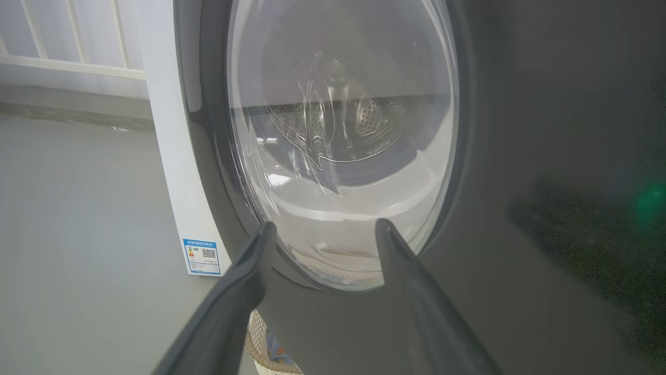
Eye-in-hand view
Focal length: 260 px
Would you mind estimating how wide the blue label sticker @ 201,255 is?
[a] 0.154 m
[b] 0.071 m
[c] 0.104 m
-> b
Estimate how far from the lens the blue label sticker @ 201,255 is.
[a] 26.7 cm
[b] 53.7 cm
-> b
